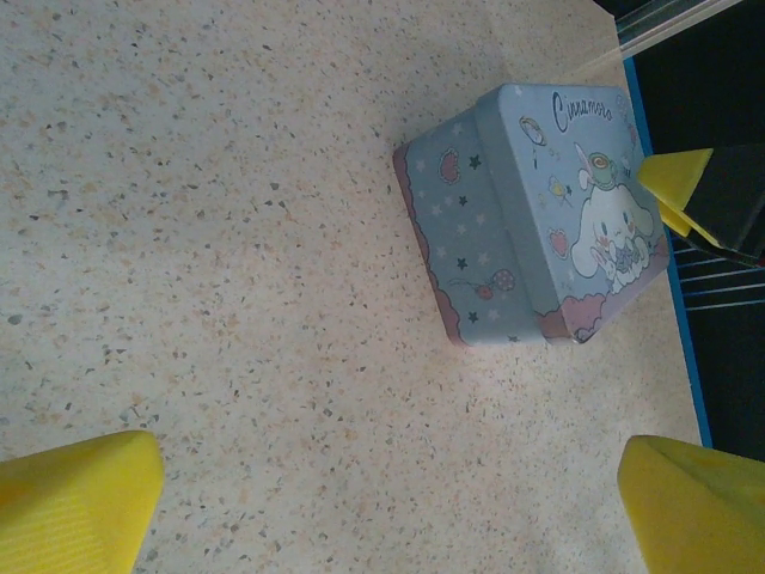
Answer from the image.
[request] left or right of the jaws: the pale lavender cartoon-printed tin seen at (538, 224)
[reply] Right
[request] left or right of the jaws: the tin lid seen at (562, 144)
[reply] Right
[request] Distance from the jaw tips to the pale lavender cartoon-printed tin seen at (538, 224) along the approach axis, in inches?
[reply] Approx. 5.5 inches
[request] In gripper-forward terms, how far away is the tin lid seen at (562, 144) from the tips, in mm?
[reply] Approx. 183 millimeters
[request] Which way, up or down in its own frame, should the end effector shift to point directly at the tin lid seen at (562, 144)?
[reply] Up
